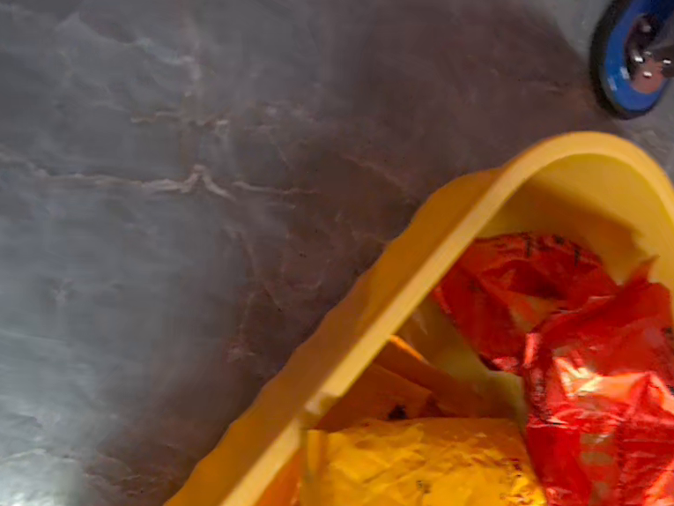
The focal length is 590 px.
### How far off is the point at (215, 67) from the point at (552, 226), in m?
They're about 0.130 m apart.

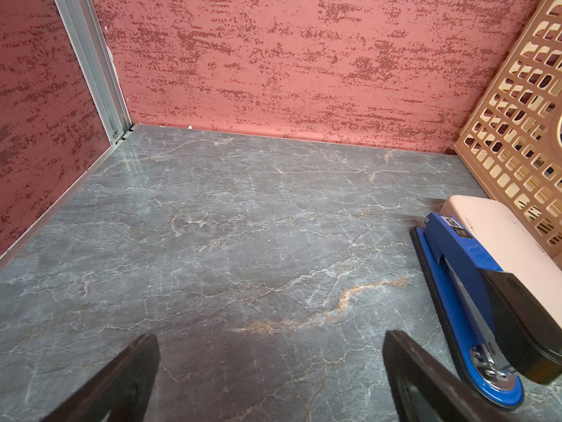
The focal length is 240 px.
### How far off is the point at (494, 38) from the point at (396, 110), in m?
They're about 0.145 m apart.

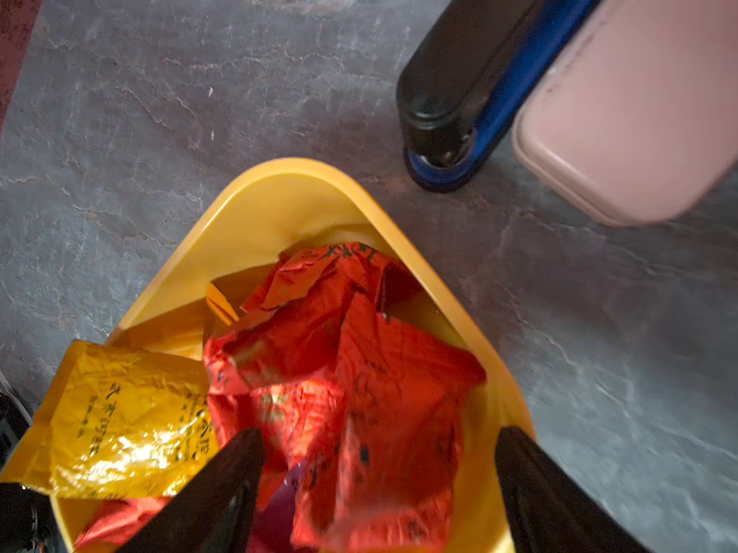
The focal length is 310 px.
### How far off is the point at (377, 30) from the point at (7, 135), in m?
They're about 0.394 m apart.

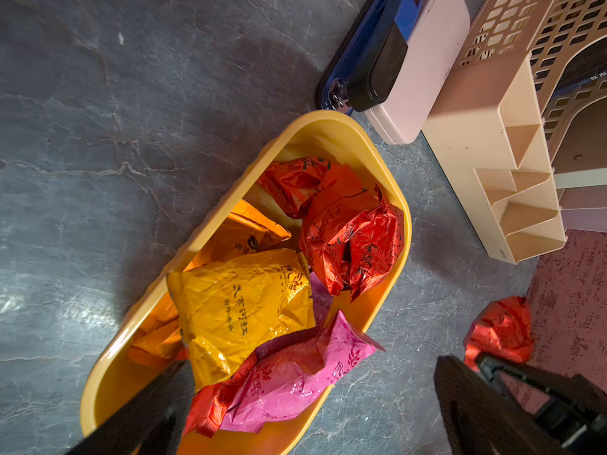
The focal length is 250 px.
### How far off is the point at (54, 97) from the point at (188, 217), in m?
They're about 0.096 m apart.

